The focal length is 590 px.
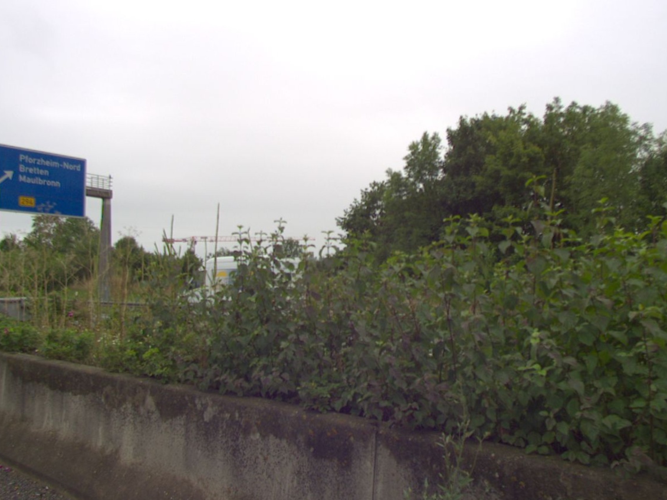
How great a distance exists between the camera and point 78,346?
4.85m

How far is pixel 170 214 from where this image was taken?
4.81m

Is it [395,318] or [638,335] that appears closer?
[638,335]

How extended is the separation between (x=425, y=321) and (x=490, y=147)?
1399 inches

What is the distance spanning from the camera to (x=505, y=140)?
111 ft

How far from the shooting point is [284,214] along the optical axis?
3.78 metres

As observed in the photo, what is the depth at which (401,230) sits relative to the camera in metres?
43.2

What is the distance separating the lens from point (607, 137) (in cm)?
2998

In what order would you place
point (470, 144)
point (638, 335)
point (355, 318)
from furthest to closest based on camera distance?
point (470, 144)
point (355, 318)
point (638, 335)

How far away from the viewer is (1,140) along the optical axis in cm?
3779

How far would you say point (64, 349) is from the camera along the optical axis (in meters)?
4.88

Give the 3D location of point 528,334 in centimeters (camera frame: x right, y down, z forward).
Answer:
(126, 53, 387)

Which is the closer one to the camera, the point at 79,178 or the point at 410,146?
the point at 410,146

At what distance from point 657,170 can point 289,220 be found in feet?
93.5

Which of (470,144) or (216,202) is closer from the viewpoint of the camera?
(216,202)

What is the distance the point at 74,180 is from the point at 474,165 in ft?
90.9

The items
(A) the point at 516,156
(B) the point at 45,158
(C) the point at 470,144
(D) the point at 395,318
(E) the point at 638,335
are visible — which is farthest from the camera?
(B) the point at 45,158

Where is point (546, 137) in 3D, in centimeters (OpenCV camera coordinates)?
(1245, -636, 3511)

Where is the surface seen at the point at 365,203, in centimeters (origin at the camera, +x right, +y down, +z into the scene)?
(235, -335, 4380)

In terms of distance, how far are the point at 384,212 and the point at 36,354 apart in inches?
1533

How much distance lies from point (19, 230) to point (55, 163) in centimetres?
3852

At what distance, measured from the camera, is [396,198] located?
36627mm

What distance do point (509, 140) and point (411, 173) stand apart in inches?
245
